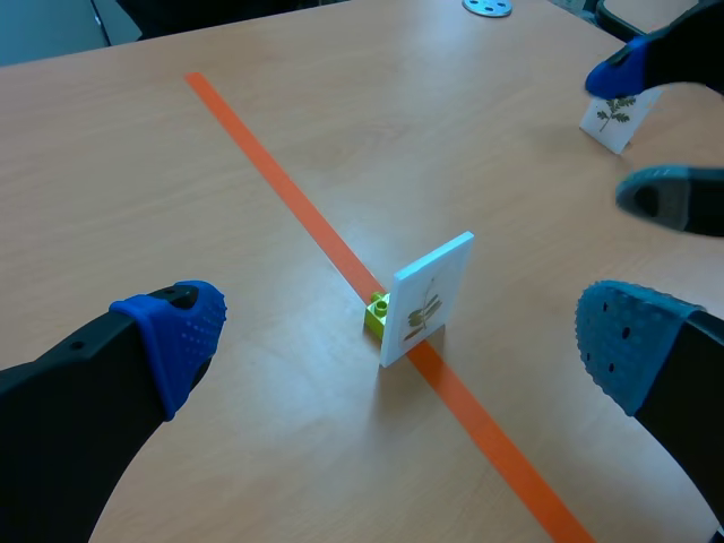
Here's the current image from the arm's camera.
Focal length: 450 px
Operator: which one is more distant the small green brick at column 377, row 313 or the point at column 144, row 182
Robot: The point at column 144, row 182
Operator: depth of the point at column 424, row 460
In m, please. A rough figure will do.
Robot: 0.26 metres
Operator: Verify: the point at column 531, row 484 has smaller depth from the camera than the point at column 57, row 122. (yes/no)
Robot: Yes
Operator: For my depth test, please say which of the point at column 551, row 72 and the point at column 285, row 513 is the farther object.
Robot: The point at column 551, row 72
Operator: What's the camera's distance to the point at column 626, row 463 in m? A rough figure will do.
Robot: 0.27 metres
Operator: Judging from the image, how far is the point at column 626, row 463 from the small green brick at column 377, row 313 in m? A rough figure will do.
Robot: 0.18 metres
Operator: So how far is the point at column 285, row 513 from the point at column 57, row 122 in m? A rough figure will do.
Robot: 0.40 metres
